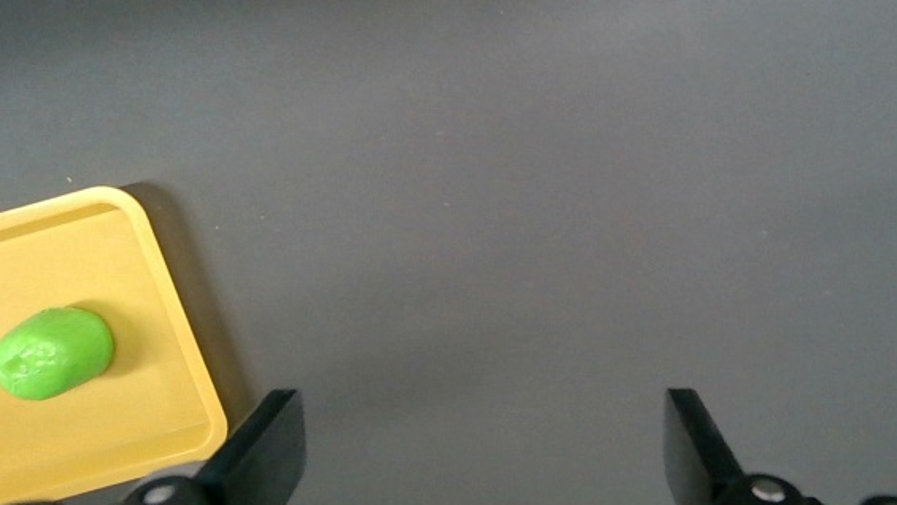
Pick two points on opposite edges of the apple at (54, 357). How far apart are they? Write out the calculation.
Physical size ~ 6.8 cm
Edge pixels: (34, 316), (69, 387)
Size in the image = sqrt((69 - 34)**2 + (387 - 316)**2) = 79 px
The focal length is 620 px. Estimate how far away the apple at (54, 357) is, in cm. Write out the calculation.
Depth = focal length * physical size / size in the image = 620 * 6.8 / 79 = 53.4 cm
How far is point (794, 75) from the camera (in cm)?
54.2
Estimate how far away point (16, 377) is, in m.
0.495
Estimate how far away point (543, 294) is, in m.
0.570
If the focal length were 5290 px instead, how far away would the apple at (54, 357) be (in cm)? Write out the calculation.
Depth = focal length * physical size / size in the image = 5290 * 6.8 / 79 = 455.3 cm
